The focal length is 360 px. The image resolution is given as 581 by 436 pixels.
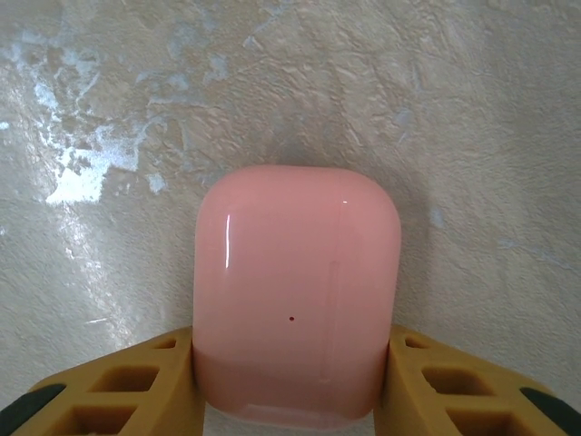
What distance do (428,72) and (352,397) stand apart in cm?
7.6

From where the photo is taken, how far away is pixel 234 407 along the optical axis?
77 millimetres

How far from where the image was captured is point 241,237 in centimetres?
7.2

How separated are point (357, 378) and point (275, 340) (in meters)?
0.019

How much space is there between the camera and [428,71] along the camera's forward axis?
0.086m

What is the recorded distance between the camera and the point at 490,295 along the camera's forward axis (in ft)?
0.307

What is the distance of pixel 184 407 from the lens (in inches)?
2.37

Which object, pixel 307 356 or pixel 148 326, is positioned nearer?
pixel 307 356

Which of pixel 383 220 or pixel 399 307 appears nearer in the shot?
pixel 383 220

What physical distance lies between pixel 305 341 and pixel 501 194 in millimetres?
62

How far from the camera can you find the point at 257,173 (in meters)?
0.075

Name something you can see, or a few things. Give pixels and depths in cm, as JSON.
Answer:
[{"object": "closed pink charging case", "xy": [296, 292], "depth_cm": 7.2}]

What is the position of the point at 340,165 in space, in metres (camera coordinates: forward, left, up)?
(0.089, -0.013, 0.012)

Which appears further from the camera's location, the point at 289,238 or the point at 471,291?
the point at 471,291

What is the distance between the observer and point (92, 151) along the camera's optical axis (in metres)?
0.089

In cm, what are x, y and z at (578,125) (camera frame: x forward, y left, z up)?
(8.7, -7.1, 2.2)

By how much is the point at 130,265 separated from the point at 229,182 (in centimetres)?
4.0

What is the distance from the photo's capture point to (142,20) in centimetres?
8.4
